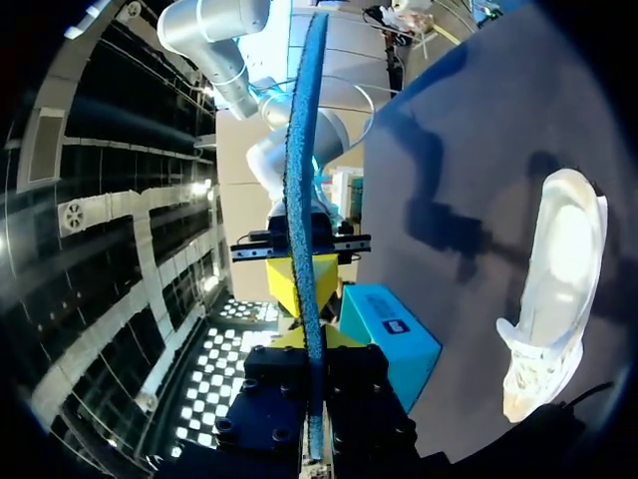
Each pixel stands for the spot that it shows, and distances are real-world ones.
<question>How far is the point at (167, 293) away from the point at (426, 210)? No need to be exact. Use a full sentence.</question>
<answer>The estimated distance from the point at (426, 210) to the point at (167, 293) is 6.69 m.</answer>
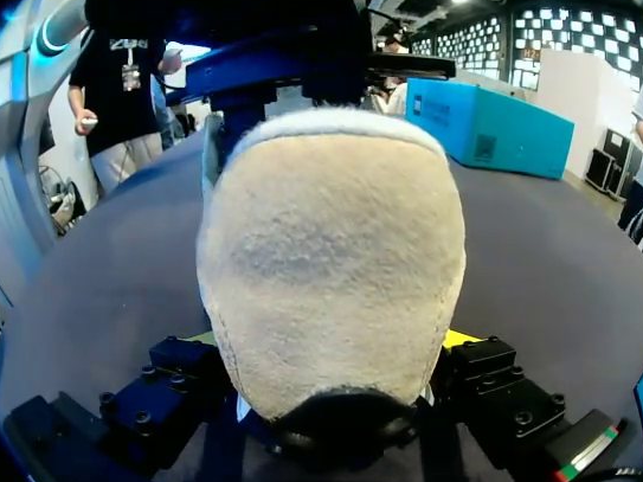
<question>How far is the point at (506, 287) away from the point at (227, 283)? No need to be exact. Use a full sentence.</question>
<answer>The estimated distance from the point at (227, 283) to the point at (506, 287) is 0.19 m.</answer>
